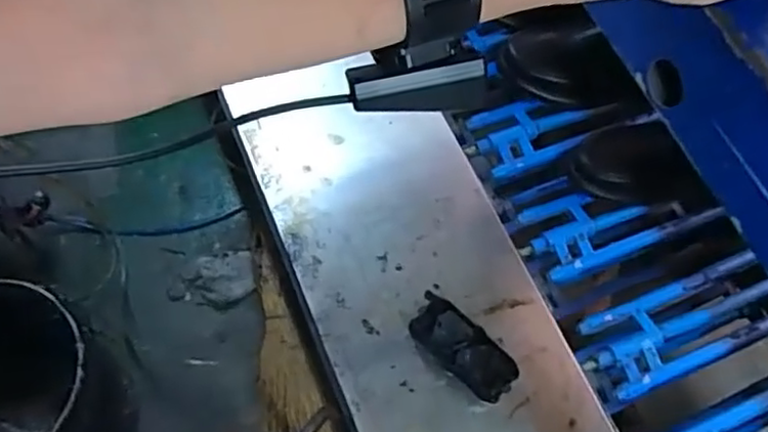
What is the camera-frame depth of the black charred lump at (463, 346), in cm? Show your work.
Opposite edges: (419, 312), (510, 388)
Physical size across the view ~ 11.7 cm
Size in pixels = sqrt((510 - 419)**2 + (388 - 312)**2) = 119 px
Focal length ~ 650 px
Distance = focal length * physical size / size in pixels = 650 * 11.7 / 119 = 63.9 cm
